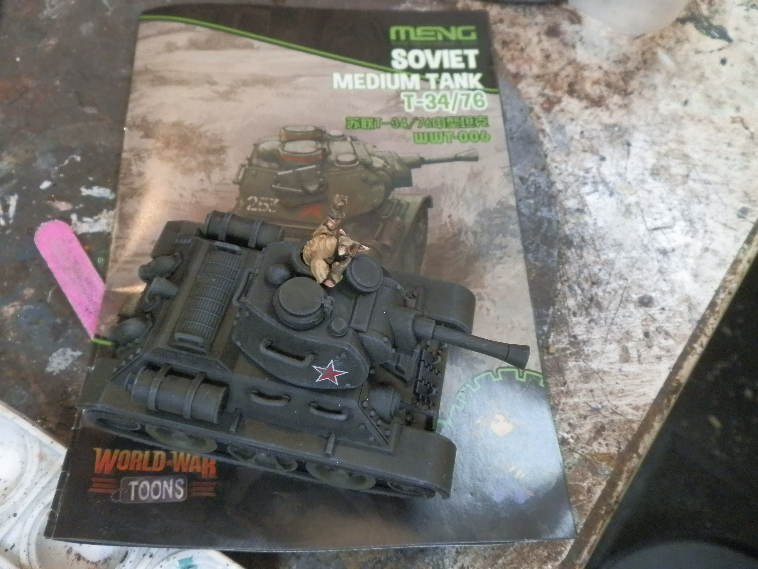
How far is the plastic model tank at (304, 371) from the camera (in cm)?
16.3
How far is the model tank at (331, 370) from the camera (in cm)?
16.3
